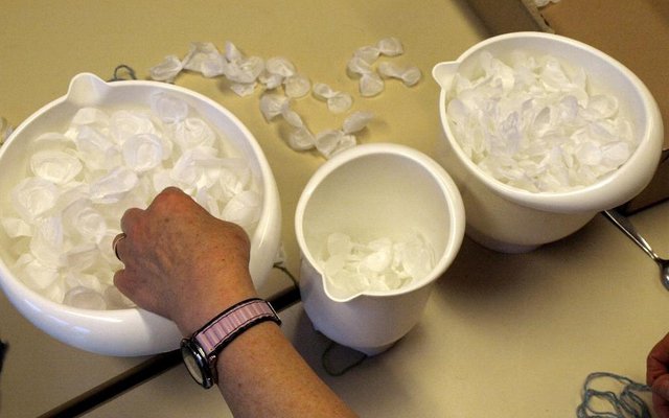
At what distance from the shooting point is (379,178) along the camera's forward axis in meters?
0.62

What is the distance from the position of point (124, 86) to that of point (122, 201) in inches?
4.2

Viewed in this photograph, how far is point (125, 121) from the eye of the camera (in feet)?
1.99

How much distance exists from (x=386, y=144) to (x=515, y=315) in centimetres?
22

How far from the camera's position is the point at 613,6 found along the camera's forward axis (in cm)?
77

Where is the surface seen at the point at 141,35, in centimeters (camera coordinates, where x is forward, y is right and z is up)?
(81, -23, 21)

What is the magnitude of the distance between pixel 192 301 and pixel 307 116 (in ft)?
1.16

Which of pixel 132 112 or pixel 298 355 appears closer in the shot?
pixel 298 355

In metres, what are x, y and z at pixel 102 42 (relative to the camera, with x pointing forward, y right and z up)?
(0.81, -0.28, 0.20)

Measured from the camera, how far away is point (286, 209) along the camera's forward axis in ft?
2.31

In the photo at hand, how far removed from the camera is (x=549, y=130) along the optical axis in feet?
2.08

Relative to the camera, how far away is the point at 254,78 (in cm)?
77

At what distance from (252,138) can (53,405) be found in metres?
0.30

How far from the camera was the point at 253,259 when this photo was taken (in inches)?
20.6

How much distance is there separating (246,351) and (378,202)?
9.6 inches

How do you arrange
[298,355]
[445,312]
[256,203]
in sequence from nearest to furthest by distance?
[298,355]
[256,203]
[445,312]

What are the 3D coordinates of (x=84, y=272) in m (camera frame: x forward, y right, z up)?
(0.55, -0.20, -0.05)

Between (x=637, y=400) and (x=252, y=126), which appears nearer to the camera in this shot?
(x=637, y=400)

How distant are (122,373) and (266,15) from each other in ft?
1.51

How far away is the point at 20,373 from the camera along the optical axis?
615 millimetres

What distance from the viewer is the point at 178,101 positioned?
0.60 metres

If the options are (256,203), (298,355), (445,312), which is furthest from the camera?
(445,312)

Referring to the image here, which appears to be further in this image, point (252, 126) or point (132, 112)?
point (252, 126)
